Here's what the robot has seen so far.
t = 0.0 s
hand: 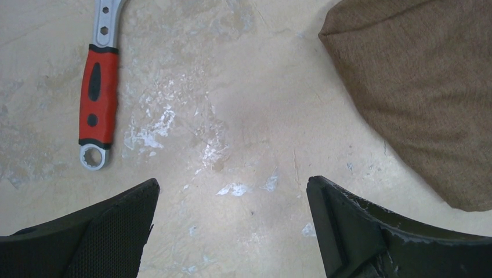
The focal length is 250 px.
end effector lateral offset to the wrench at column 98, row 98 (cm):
left by 15
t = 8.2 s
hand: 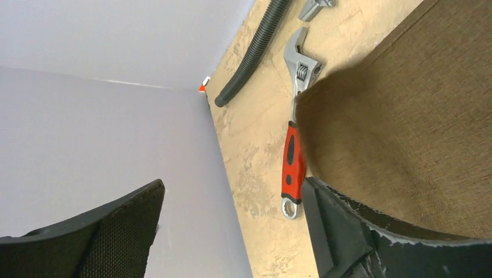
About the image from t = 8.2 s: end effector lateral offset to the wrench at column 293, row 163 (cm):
right by 7
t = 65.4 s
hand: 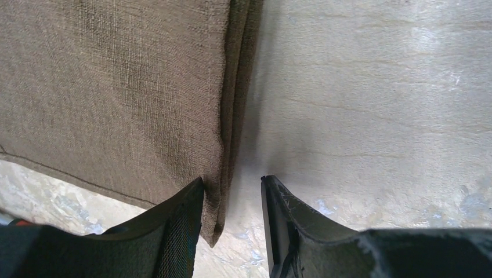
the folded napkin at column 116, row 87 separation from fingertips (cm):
9
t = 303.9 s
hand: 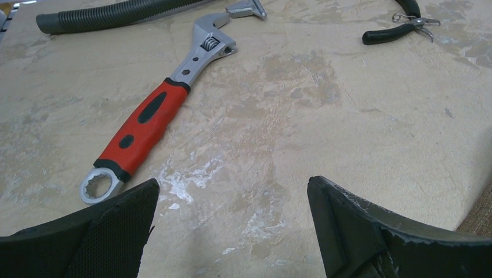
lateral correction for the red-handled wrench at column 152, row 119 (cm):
left by 8
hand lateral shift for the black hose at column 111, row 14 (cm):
left by 17
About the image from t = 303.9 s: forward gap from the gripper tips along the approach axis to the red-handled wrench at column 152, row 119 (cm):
8
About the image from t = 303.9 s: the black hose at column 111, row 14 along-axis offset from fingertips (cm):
25
